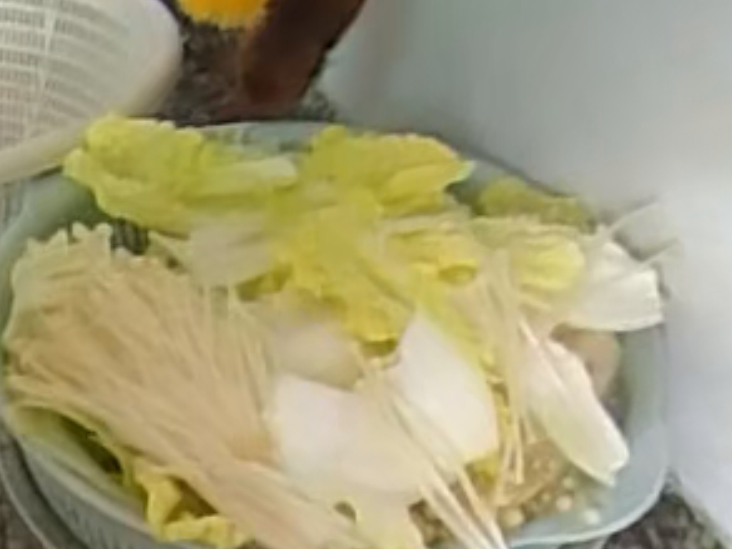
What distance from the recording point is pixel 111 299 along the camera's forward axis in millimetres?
502

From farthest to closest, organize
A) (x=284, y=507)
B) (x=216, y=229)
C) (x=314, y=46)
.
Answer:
(x=314, y=46) → (x=216, y=229) → (x=284, y=507)

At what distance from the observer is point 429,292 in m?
0.514

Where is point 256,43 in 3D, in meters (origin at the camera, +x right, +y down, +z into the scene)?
(-0.049, -0.104, 0.643)

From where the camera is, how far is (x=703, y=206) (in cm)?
57.4

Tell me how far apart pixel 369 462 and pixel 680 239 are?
0.175 meters

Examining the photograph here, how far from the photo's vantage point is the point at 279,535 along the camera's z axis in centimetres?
45.7

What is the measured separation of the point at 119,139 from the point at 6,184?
0.053 meters

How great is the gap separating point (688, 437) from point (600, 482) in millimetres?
99

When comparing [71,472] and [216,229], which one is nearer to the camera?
[71,472]

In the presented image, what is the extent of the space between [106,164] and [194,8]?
0.290 feet

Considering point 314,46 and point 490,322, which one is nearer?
point 490,322

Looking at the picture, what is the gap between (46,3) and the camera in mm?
806

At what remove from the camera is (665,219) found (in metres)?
0.582

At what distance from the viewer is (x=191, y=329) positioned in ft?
1.643

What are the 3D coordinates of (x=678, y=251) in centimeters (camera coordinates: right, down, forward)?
(12.2, -0.9, 58.3)

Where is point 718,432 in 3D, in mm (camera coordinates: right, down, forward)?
(136, 61, 580)

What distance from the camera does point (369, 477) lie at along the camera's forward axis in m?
0.482

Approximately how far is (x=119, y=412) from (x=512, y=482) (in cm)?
13.4

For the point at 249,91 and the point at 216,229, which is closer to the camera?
the point at 216,229

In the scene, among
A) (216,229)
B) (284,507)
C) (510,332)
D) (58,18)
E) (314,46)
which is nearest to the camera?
(284,507)

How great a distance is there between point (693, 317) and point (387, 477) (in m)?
0.163

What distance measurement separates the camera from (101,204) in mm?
601
